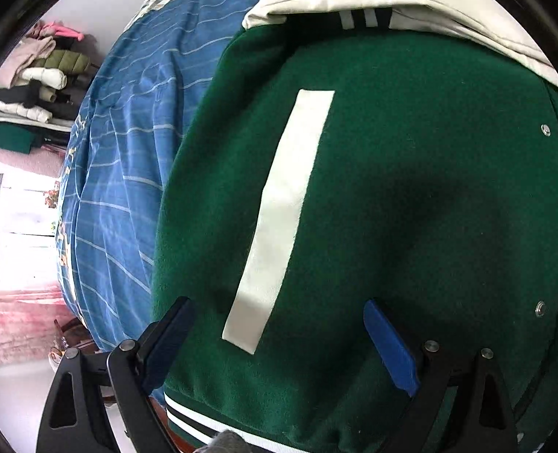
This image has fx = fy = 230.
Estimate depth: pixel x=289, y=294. 122 mm.
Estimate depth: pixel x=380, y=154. 111 mm.
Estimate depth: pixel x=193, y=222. 142 mm.
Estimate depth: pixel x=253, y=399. 118 mm.
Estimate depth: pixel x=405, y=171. 106 mm.
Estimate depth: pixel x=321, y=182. 122 mm.
